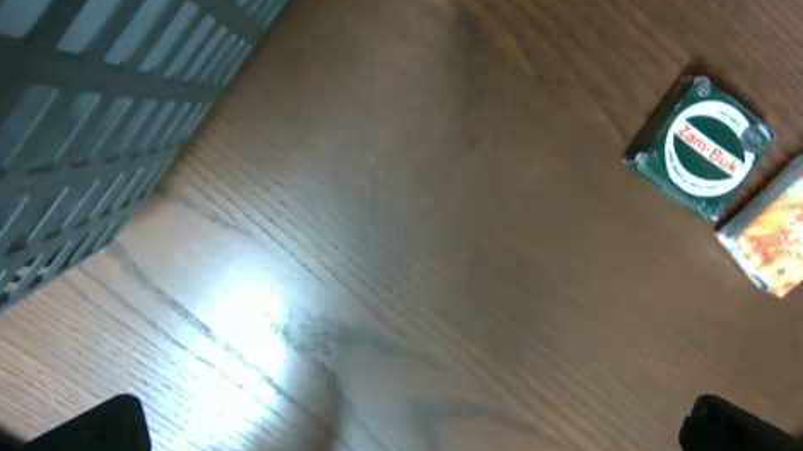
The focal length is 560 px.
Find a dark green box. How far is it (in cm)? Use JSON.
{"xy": [697, 149], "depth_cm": 32.7}
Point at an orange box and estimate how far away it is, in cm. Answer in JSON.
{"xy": [795, 224], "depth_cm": 33.0}
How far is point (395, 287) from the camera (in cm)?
35.5
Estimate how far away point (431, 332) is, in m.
0.36
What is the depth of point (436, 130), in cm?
34.2
